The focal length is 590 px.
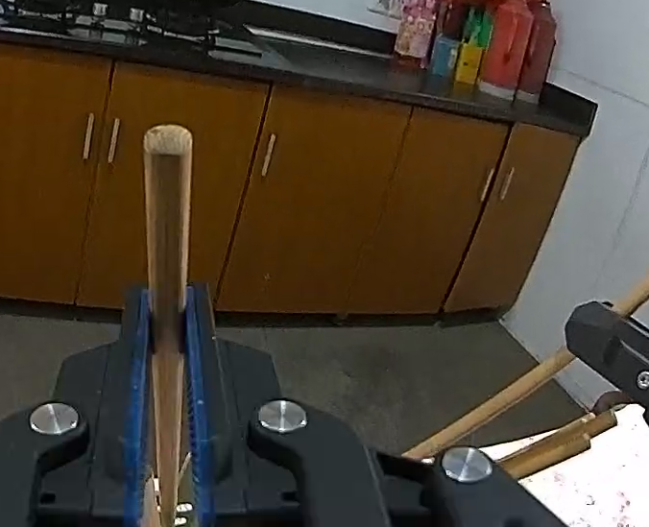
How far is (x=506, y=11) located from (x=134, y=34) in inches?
48.18

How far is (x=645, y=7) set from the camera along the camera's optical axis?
1.626 metres

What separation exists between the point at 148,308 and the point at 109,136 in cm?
126.0

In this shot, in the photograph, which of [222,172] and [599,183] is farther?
[599,183]

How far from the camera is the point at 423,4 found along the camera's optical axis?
1935 millimetres

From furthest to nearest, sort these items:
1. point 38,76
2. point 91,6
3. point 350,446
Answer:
point 91,6 → point 38,76 → point 350,446

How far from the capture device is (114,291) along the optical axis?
1.483 metres

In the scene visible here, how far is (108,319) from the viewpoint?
1546mm

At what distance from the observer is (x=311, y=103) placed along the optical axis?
4.640 feet

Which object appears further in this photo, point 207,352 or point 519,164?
point 519,164

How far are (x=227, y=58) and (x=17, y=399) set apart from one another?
0.929m

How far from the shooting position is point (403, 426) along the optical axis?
1.567 m

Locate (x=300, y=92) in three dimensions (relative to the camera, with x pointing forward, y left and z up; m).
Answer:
(1.389, 0.053, 0.409)

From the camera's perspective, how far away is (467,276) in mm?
1976

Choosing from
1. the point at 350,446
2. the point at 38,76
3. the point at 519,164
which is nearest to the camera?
the point at 350,446

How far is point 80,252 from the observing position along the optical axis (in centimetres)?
138.3

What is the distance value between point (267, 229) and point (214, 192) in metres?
0.191

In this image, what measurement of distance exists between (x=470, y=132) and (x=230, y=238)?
755 millimetres

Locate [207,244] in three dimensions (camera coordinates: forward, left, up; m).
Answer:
(1.515, 0.301, 0.049)

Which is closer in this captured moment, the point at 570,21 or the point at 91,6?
the point at 91,6

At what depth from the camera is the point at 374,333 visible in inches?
75.58

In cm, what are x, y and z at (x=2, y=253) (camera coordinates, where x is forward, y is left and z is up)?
(129.8, 77.8, 0.4)

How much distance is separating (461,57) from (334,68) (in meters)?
0.643
